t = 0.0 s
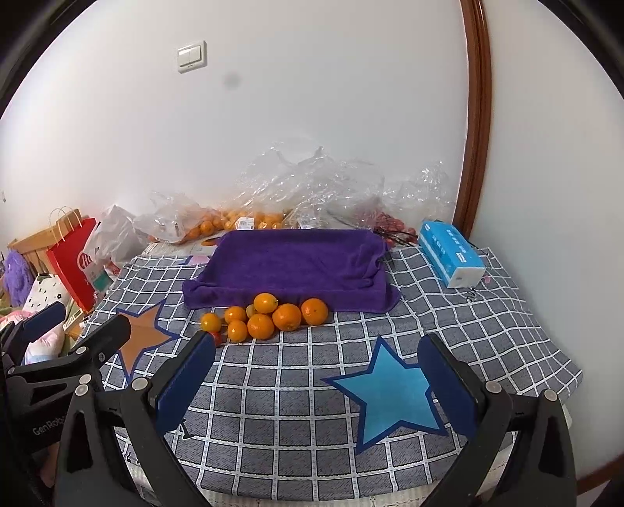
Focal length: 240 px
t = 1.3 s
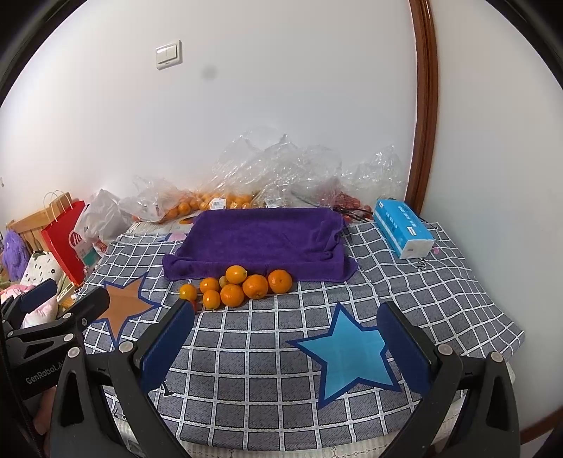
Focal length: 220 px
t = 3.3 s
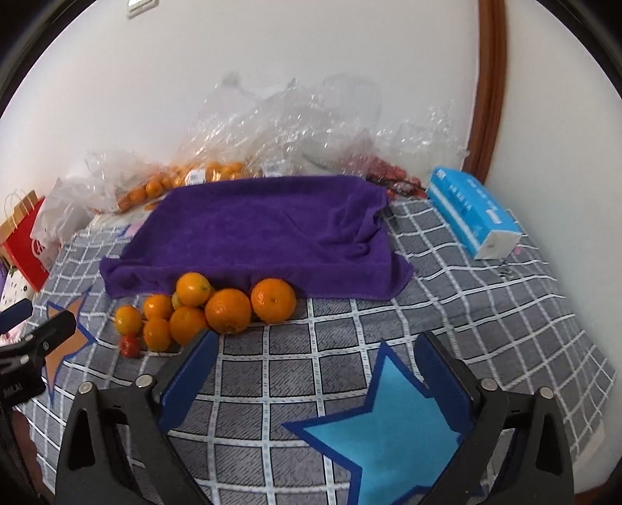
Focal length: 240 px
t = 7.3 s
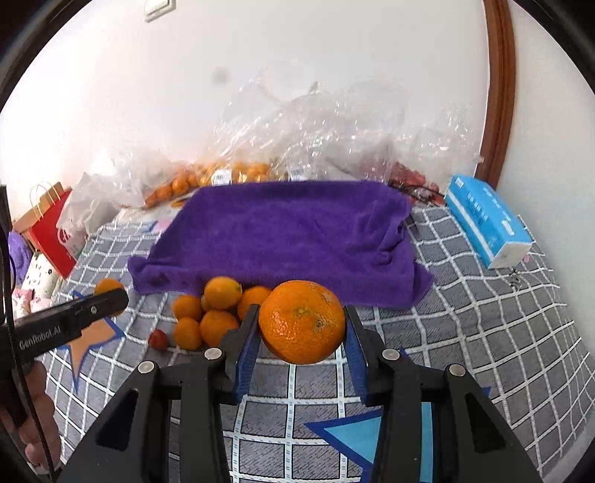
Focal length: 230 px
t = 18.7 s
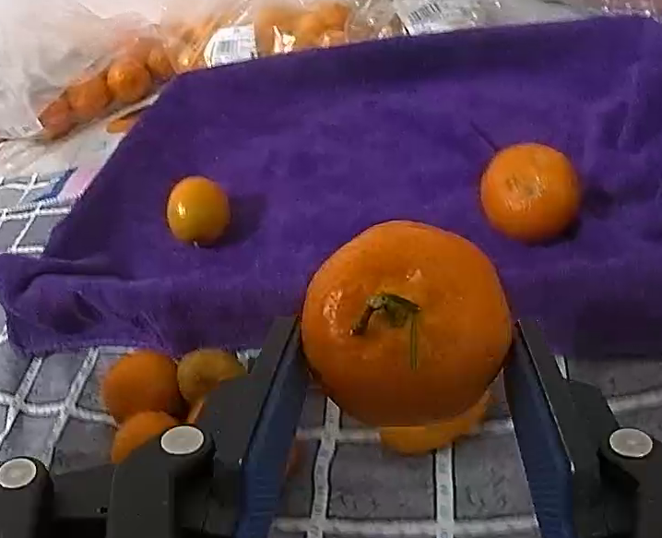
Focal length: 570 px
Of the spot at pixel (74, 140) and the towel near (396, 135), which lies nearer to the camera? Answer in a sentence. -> In the depth comparison of the spot at pixel (74, 140) and the towel near (396, 135), the closer one is the towel near (396, 135).
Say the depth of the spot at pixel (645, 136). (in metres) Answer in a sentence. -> The spot at pixel (645, 136) lies at roughly 0.240 m from the camera.
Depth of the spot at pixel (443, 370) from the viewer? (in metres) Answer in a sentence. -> In camera coordinates, the spot at pixel (443, 370) has a depth of 0.102 m.
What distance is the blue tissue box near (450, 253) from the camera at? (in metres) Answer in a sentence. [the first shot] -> The blue tissue box near (450, 253) has a depth from the camera of 0.404 m.
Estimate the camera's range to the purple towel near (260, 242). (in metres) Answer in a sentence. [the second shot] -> The purple towel near (260, 242) appears at a camera distance of 0.482 m.
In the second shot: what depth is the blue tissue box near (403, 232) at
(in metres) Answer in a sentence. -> The camera depth at the blue tissue box near (403, 232) is 0.401 m.
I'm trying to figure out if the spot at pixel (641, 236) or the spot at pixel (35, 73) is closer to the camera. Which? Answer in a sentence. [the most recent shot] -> When the spot at pixel (641, 236) and the spot at pixel (35, 73) are compared by distance to the camera, the closer is the spot at pixel (641, 236).
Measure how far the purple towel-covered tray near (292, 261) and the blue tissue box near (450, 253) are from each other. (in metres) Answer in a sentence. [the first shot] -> The 3D distance between the purple towel-covered tray near (292, 261) and the blue tissue box near (450, 253) comes to 0.315 m.
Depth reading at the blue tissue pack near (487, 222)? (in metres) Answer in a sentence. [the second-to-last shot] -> The distance between the lens and the blue tissue pack near (487, 222) is 0.234 m.
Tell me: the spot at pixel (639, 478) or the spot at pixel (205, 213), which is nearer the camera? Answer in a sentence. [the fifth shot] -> Checking the spot at pixel (639, 478) against the spot at pixel (205, 213), the one with less depth is the spot at pixel (639, 478).
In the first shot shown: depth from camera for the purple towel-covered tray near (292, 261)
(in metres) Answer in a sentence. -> The purple towel-covered tray near (292, 261) sits 0.494 m from the camera.
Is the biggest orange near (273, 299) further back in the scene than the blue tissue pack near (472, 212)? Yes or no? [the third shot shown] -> no
